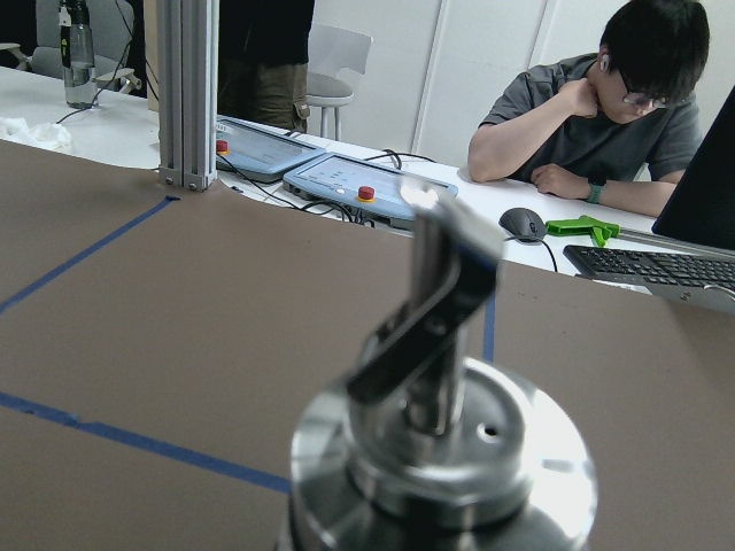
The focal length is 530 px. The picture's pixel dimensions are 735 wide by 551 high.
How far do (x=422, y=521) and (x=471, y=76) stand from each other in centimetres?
241.2

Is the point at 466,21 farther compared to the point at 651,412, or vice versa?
the point at 466,21

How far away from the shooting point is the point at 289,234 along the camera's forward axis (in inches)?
24.56

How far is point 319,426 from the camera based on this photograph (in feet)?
0.62

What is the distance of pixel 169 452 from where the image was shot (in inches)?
13.18

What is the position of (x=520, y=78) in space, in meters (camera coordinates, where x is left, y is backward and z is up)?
(-0.361, -1.262, 0.464)

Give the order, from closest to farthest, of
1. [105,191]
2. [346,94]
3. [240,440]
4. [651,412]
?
[240,440] < [651,412] < [105,191] < [346,94]

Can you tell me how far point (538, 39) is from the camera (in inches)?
87.65

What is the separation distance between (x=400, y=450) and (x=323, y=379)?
0.26 meters

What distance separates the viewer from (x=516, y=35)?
223.3cm

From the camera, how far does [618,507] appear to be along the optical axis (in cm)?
35.4

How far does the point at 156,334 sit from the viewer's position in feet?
1.41

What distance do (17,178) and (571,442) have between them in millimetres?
690

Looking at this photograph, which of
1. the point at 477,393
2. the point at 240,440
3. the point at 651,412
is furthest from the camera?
the point at 651,412

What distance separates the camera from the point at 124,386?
376mm

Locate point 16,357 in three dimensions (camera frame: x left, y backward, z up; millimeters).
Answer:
(255, -383, -61)

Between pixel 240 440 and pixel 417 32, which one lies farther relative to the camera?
pixel 417 32

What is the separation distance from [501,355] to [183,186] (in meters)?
0.44

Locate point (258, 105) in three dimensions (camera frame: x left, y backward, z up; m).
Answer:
(0.342, -1.651, 0.525)

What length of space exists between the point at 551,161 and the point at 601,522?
1.08 metres

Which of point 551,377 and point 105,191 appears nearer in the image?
point 551,377

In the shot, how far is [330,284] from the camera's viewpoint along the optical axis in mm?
544

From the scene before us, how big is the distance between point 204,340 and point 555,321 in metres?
0.35
